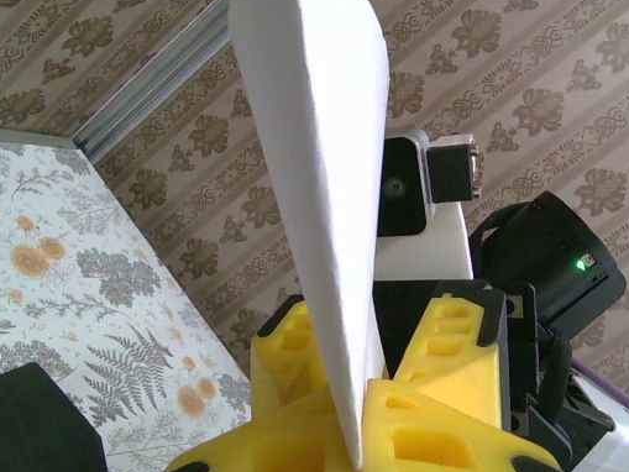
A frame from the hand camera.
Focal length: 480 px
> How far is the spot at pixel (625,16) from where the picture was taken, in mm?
613 millimetres.
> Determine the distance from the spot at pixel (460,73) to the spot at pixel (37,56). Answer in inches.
21.5 inches.
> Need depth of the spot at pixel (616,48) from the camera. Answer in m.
0.620 metres.
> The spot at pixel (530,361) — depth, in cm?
18.3 centimetres.
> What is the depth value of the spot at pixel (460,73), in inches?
26.4 inches.
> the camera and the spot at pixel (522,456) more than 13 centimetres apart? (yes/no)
No.
